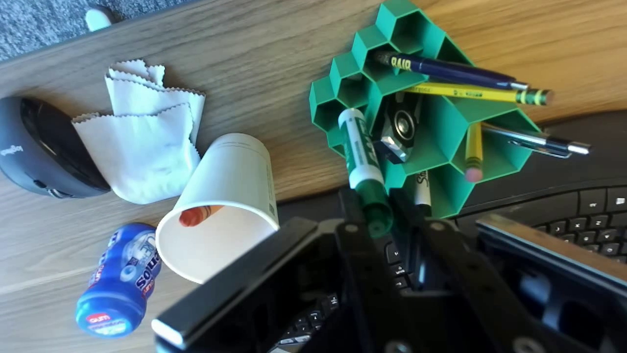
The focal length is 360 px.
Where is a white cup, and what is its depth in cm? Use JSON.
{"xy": [232, 172], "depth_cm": 25.4}
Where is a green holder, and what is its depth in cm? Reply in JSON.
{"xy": [441, 123], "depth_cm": 24.4}
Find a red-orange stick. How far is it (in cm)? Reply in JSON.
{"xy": [196, 215], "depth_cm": 22.6}
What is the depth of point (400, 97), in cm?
24.9
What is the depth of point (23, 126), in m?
0.271
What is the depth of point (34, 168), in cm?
28.1
